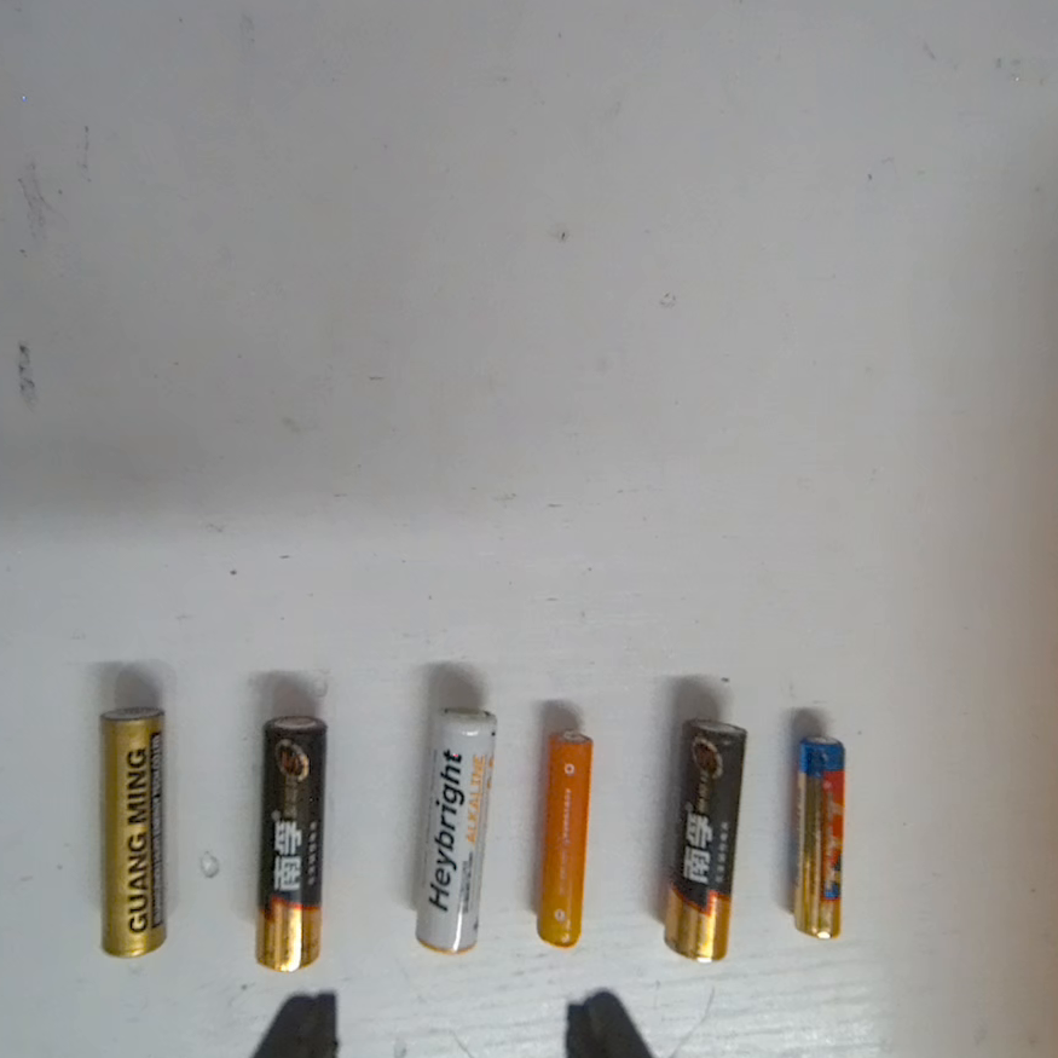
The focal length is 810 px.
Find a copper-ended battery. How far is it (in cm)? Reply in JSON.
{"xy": [294, 734], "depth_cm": 17.3}
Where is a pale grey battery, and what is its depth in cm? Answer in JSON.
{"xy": [463, 728], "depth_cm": 17.7}
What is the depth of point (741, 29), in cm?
19.1
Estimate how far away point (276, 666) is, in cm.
18.5
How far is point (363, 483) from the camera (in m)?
0.19
